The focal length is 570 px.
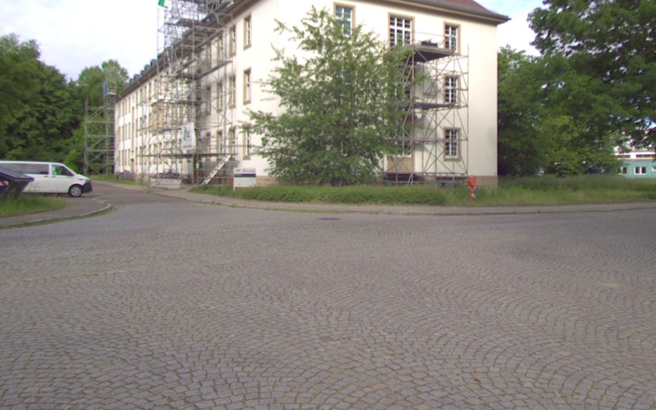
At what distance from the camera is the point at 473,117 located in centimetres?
3832

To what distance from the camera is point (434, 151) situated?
121 ft

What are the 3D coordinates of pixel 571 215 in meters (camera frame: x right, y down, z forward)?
(7.77, 0.33, 17.74)

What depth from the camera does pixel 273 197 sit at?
25.7 m

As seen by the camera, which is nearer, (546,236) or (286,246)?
(286,246)

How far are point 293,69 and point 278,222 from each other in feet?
41.0

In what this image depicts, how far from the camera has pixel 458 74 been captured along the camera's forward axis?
37.4 meters

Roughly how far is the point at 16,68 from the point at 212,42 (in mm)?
25074

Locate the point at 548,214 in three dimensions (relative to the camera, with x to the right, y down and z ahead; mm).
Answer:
(7268, 315, 18334)

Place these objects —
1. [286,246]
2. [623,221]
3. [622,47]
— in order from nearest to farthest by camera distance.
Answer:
1. [286,246]
2. [623,221]
3. [622,47]

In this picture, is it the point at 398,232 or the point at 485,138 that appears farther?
the point at 485,138

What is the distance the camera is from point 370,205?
74.8 ft

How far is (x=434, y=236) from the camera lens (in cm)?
1241

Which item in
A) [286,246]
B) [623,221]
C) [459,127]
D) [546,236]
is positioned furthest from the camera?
[459,127]

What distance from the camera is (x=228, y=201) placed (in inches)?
1061

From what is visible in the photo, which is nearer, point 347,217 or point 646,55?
point 347,217

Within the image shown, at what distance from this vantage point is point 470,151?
1507 inches

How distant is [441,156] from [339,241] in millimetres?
26878

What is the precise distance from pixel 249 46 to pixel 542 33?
1843cm

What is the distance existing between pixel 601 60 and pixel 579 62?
2.43m

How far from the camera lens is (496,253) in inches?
393

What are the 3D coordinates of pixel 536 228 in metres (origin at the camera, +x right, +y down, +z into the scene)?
(5.29, 0.57, 14.20)

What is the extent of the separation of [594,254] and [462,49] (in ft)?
99.4
